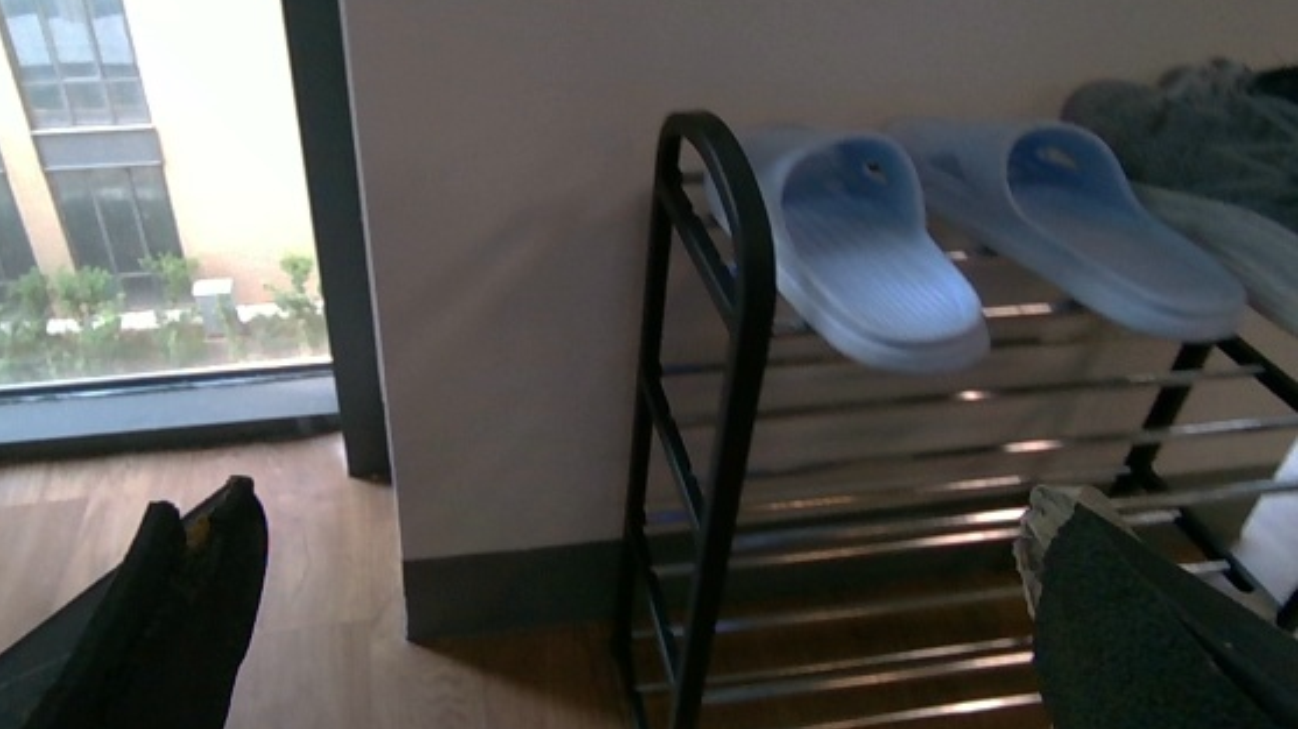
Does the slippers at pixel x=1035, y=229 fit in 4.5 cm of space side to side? No
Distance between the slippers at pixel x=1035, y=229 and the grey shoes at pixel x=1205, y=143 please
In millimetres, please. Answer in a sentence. The slippers at pixel x=1035, y=229 and the grey shoes at pixel x=1205, y=143 sit about 116 mm from each other.
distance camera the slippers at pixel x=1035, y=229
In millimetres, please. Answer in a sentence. The z-distance from the camera to the slippers at pixel x=1035, y=229 is 501 mm.
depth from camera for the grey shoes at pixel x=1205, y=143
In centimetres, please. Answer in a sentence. The estimated depth of the grey shoes at pixel x=1205, y=143 from the camera is 51.5 cm.
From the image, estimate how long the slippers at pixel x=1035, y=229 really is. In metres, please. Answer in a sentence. At its longest, the slippers at pixel x=1035, y=229 measures roughly 0.196 m.
